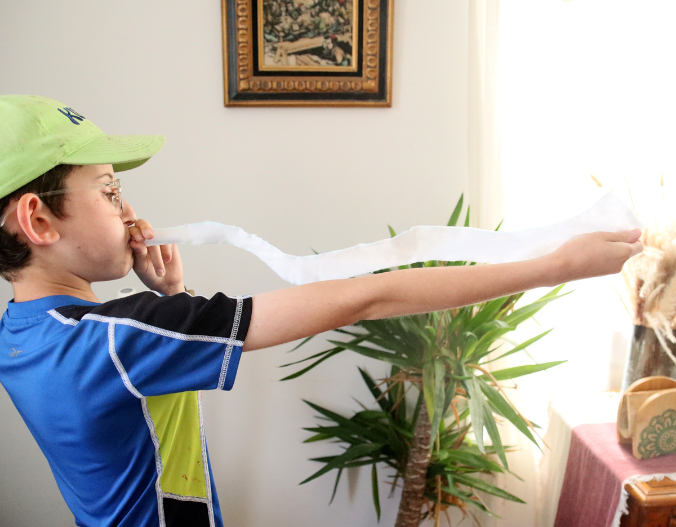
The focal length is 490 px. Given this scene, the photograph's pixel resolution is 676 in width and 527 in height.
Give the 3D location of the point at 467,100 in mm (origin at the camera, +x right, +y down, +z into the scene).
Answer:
(461, -581, 1730)

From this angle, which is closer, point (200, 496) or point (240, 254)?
point (200, 496)

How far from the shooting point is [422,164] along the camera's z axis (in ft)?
6.04

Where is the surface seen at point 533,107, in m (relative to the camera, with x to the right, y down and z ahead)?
(0.69, -0.55, 1.72)

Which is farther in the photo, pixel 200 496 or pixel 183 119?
pixel 183 119

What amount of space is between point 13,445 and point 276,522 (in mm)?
1132

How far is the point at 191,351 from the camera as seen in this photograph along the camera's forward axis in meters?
0.69

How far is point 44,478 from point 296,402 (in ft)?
3.63

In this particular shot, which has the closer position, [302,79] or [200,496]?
[200,496]

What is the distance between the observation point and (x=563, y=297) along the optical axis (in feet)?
6.03

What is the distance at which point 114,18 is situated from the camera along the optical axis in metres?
1.72

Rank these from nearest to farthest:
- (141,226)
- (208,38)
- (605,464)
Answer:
(141,226) < (605,464) < (208,38)

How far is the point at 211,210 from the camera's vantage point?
1854 mm

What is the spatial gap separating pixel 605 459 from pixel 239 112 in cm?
163

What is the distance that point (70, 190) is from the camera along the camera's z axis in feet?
2.54

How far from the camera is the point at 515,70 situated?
1.69m

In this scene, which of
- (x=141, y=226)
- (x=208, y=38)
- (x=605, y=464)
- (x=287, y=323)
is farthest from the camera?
(x=208, y=38)

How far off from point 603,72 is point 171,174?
1596 millimetres

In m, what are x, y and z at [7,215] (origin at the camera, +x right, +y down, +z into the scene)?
(-0.50, -0.07, 0.74)

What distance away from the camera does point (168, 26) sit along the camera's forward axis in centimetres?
173

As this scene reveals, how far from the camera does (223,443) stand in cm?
201

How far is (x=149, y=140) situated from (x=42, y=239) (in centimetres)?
27

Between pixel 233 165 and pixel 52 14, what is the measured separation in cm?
80
